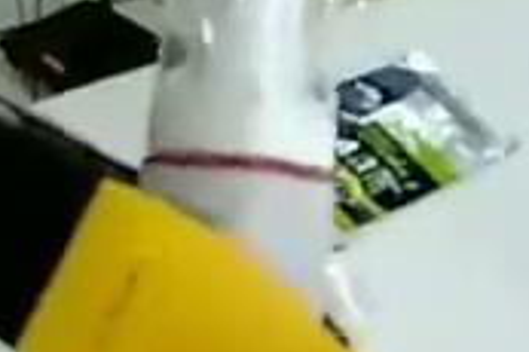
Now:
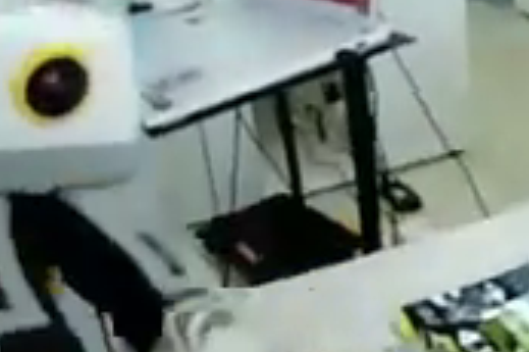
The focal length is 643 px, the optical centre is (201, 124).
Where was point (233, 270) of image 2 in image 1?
[42, 85]
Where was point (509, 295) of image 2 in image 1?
[386, 97]
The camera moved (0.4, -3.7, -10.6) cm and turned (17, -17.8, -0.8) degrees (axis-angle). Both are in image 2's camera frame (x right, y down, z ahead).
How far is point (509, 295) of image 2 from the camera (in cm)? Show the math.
In image 1: (386, 97)
Lens distortion: too large to triangulate
Depth ≈ 48.0 cm
